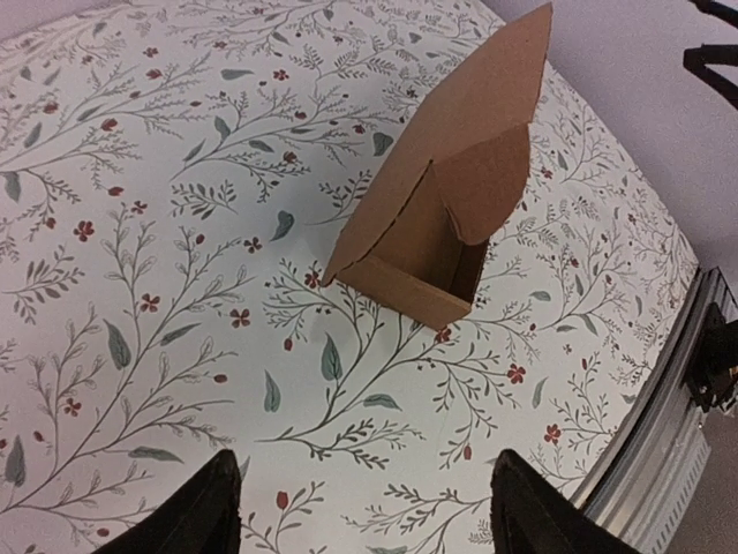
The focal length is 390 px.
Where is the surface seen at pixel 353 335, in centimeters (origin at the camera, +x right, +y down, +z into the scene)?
(-0.8, 4.4, 26.8)

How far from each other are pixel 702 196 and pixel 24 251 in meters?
0.87

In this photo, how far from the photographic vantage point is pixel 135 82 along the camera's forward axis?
0.980 feet

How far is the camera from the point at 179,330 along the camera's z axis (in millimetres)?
232

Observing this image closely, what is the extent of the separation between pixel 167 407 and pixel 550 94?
0.62m

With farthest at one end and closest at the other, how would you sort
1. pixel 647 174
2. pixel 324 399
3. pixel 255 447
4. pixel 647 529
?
pixel 647 174 > pixel 647 529 > pixel 324 399 > pixel 255 447

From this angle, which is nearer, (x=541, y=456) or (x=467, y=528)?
(x=467, y=528)

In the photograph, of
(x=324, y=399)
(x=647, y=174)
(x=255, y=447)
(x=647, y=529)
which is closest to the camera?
(x=255, y=447)

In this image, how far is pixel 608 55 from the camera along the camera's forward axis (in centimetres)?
52.6

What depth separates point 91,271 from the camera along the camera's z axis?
22.6 centimetres

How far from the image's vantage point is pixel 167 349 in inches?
8.86

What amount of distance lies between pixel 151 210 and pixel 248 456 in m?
0.18

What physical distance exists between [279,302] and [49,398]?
0.17 m

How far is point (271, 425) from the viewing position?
0.743 feet

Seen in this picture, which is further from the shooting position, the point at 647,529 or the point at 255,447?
the point at 647,529

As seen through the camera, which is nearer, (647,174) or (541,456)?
(541,456)

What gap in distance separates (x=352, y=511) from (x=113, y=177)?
296 mm

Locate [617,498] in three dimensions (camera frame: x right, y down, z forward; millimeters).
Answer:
(236, 212, 273)

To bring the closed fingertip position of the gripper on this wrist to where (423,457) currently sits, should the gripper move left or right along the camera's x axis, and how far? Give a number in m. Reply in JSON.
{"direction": "right", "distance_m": 0.040}

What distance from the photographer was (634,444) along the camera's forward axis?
0.30m

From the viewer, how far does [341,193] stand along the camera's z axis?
0.32m

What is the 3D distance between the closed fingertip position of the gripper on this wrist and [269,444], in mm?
152

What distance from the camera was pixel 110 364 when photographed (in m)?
0.21

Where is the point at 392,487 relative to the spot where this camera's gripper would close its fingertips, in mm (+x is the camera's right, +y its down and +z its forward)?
(18, 89, 139)

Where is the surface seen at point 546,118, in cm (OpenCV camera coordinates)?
(25.0, -21.1, 47.7)

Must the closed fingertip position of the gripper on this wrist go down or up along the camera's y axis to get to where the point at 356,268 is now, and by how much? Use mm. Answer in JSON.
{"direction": "up", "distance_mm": 54}

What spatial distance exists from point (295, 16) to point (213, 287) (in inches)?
14.12
